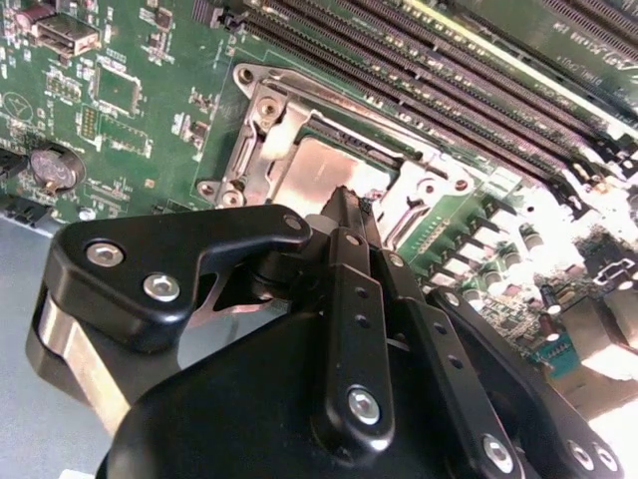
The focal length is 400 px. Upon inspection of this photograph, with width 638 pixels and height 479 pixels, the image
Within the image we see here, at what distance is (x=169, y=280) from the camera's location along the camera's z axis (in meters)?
0.07

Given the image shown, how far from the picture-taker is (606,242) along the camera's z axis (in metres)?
0.17

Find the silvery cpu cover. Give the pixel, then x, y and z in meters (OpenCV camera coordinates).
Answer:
(267, 129), at (-0.019, -0.042, 0.152)

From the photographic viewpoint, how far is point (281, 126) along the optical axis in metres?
0.15

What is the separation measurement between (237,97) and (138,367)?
11.2cm

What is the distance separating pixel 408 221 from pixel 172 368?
0.12 m

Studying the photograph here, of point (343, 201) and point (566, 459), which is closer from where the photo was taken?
point (566, 459)

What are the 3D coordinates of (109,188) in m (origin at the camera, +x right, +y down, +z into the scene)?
(-0.099, -0.023, 0.186)

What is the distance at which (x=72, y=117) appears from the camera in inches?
6.48

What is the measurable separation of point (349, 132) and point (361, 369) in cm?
9.8

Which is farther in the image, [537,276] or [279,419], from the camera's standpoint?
[537,276]

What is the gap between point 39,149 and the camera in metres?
0.17

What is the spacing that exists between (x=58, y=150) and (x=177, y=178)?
0.05m

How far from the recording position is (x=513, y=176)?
0.16m

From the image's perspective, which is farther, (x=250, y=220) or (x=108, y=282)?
(x=250, y=220)

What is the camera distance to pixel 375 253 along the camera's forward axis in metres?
0.13

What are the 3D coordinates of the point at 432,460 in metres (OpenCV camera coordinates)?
(0.020, 0.038, 0.067)

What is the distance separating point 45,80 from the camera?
155mm
